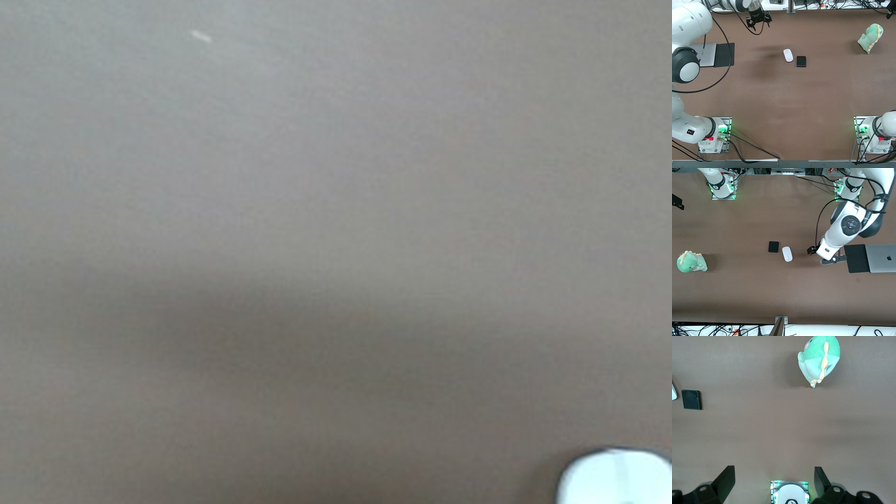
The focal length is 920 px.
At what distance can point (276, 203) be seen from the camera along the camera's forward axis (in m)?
0.38

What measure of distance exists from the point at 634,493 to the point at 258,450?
16.5 centimetres

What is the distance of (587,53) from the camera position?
0.38m

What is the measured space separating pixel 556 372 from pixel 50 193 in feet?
0.74

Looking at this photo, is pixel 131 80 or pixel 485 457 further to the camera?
pixel 485 457

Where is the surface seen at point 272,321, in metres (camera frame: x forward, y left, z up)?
(0.385, 0.027, -0.030)

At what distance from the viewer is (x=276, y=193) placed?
14.95 inches

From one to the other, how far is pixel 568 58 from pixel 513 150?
4.4 cm

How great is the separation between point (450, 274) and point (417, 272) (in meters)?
0.01

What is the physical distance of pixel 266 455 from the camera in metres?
0.39

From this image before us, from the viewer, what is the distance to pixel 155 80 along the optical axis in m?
0.37

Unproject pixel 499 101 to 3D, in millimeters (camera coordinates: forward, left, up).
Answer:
(383, -68, 62)

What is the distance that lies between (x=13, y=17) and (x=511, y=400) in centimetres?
25.6

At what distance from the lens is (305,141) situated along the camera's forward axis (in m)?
0.38

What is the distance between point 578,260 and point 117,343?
19.7cm

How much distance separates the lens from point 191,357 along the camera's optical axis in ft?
1.26

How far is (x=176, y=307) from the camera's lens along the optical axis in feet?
1.25

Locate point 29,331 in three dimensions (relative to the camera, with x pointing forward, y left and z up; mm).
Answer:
(377, 125, -33)

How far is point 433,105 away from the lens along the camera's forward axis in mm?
381
